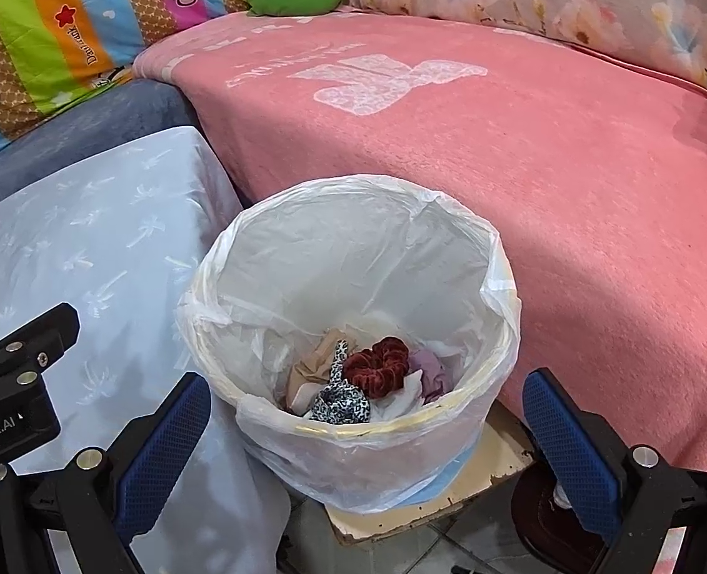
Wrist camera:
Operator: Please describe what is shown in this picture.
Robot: An open gripper is positioned around a round bin lined with a translucent white bag and containing a dark red scrunchie and other fabric items, with pink and light blue covered furniture nearby.
Operator: Along the camera's optical axis, how much farther is pixel <270, 176> than pixel <465, 123>, in centimeters? Leave out the unit.
Robot: 17.2
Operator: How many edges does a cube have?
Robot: Twelve edges
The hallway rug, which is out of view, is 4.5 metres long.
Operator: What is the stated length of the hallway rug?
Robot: 4.5 metres
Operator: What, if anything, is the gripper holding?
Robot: It is holding nothing.
Operator: The lined bin located at <359, 288> is less than 70 cm from camera, true? (Y/N)
Robot: Y.
Operator: Quick check: how far is the lined bin located at <359, 288> from pixel <217, 381>, in centimeters? Leave out the unit.
Robot: 24.7
Operator: Identify whichever of pixel <618, 233> and pixel <167, 29> lies farther from the camera.
Robot: pixel <167, 29>
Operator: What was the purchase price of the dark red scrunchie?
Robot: The photo cannot show that.
